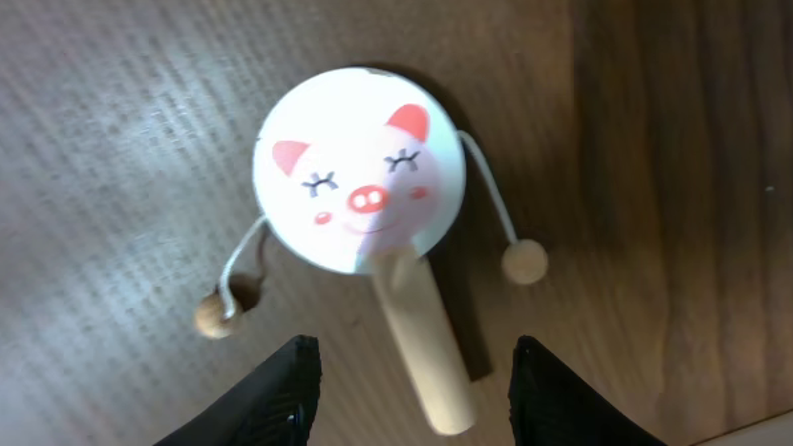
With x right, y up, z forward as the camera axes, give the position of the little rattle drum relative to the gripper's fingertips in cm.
(-1.0, 4.5, 1.1)
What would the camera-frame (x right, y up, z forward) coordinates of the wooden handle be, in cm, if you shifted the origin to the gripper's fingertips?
(0.1, 1.3, 2.2)
